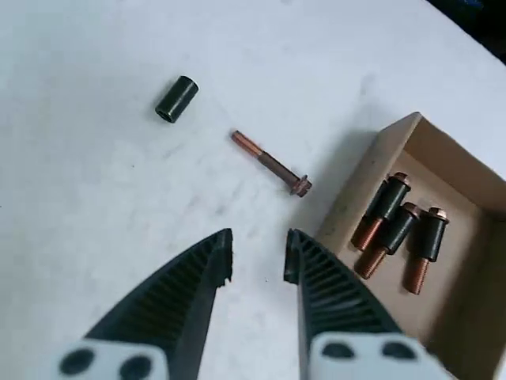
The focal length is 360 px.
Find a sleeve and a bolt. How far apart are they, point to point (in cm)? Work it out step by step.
Sleeve: at (175, 98), depth ≈ 26.9 cm
Bolt: at (269, 164), depth ≈ 28.4 cm
Offset across the image ≈ 8.5 cm
Depth offset = 28.4 - 26.9 = 1.5 cm
Distance = √(offset across the image² + depth offset²) = √(8.5² + 1.5²) = 8.6 cm
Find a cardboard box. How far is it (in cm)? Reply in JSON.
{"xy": [371, 178], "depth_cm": 26.5}
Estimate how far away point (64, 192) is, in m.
0.255
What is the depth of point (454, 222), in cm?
32.2
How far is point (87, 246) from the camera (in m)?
0.253
